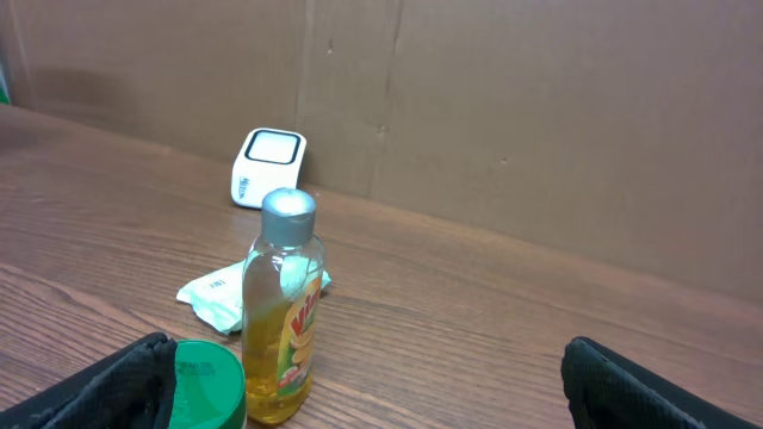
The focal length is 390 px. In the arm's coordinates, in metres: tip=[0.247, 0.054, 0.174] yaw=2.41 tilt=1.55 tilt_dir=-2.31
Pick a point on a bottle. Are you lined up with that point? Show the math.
Bottle: at (284, 261)
Spot straight below the gripper: below the picture
Offset right in the picture ~ -0.045 m
Offset up in the picture ~ 0.119 m
Picture right, in the arm's axes = (cos(yaw), sin(yaw)) = (cos(2.41), sin(2.41)) = (-0.744, 0.668)
Picture up, in the arm's axes = (-sin(yaw), cos(yaw)) = (-0.668, -0.744)
Move = offset right * picture right + offset up * picture up = -0.045 * (-0.744, 0.668) + 0.119 * (-0.668, -0.744) = (-0.046, -0.119) m
Goal = tip + move = (0.247, 0.054) + (-0.046, -0.119) = (0.201, -0.065) m
Distance to move = sqrt((-0.046)**2 + (-0.119)**2) = 0.128 m
Lined up (within 0.02 m)? 0.128 >= 0.02, so no
